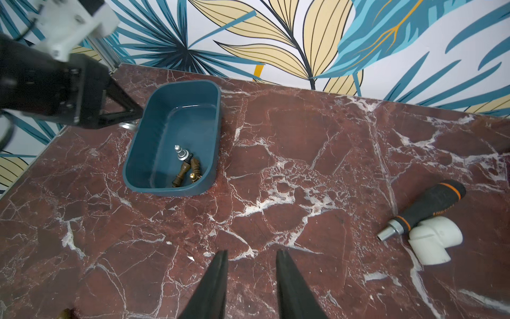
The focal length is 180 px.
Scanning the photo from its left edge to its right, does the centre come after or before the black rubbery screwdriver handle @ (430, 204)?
before

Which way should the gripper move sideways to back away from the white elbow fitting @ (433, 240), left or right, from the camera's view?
left

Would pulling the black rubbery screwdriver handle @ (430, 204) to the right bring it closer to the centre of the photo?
no

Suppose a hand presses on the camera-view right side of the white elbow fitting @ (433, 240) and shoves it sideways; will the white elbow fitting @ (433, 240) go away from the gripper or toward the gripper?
toward the gripper

